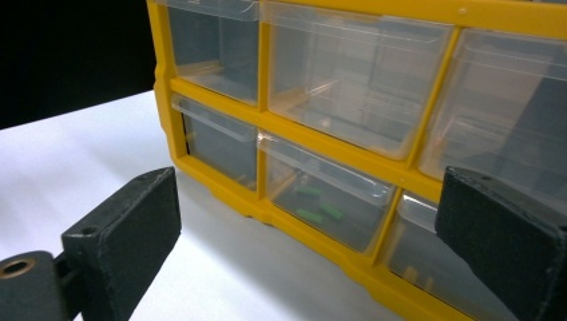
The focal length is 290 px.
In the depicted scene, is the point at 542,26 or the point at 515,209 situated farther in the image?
the point at 542,26

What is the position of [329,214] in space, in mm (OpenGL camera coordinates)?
(40, -46, -247)

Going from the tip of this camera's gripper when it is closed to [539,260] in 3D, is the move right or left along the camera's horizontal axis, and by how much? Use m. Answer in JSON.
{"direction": "right", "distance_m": 0.046}

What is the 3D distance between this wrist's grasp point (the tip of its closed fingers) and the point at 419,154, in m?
0.10

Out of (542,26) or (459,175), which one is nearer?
(459,175)

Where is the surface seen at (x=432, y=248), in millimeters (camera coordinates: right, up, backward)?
(103, -60, -199)

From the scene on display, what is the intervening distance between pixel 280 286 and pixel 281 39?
0.19 m

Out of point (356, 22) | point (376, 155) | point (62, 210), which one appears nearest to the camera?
point (356, 22)

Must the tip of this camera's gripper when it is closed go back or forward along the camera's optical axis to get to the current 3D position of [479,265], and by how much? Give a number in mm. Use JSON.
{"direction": "back", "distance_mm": 33}

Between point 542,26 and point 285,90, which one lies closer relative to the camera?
point 542,26

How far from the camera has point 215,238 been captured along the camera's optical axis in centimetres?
27.8

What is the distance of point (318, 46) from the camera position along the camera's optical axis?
0.618 feet

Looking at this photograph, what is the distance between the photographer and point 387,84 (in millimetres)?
172

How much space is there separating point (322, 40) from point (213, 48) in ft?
0.35

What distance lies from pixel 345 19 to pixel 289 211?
0.17 m

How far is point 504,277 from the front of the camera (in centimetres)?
7.1

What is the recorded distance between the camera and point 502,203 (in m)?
0.07

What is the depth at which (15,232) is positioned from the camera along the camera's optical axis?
0.27m

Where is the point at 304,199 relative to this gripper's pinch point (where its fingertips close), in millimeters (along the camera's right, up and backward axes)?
(10, -29, -147)

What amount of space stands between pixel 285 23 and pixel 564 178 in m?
0.17

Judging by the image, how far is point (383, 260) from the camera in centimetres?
22.9

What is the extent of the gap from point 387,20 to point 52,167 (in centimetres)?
40.4

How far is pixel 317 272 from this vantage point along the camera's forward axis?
0.829 feet

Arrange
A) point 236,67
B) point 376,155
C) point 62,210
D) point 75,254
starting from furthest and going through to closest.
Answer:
point 62,210
point 236,67
point 376,155
point 75,254

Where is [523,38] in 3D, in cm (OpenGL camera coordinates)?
(10.0, 5.1, -12.0)

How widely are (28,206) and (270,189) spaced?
25.4 cm

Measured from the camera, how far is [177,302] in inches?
8.79
